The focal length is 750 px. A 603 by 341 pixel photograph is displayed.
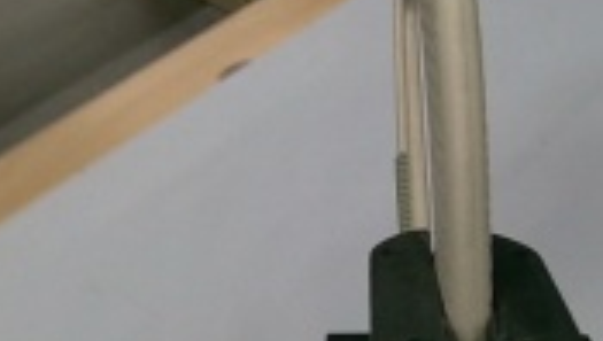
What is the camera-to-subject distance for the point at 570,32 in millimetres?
501

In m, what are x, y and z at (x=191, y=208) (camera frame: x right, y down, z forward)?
(-0.063, 0.023, 0.446)

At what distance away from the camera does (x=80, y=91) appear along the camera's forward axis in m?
1.759

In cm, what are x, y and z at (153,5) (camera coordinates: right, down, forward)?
(-37.1, -41.5, 200.5)

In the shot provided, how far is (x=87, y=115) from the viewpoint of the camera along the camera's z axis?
0.578 m

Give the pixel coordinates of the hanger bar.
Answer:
(456, 149)

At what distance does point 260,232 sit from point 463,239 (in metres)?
0.336

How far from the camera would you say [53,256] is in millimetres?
439

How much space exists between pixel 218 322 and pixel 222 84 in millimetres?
210

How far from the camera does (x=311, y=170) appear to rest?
44.8 centimetres

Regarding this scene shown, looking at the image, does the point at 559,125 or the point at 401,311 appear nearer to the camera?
the point at 401,311

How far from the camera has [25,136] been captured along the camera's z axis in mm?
1667

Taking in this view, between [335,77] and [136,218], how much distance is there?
16.6 cm

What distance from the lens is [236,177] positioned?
1.506 feet

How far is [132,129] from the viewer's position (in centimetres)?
55.2

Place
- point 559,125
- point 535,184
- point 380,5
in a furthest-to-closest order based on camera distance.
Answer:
point 380,5 → point 559,125 → point 535,184

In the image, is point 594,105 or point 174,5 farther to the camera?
point 174,5

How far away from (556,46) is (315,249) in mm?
225
